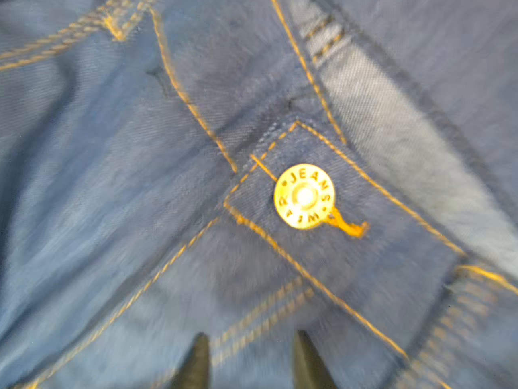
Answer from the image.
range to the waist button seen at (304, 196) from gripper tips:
5.5 centimetres
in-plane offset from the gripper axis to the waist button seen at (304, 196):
right 2.3 centimetres, up 4.0 centimetres
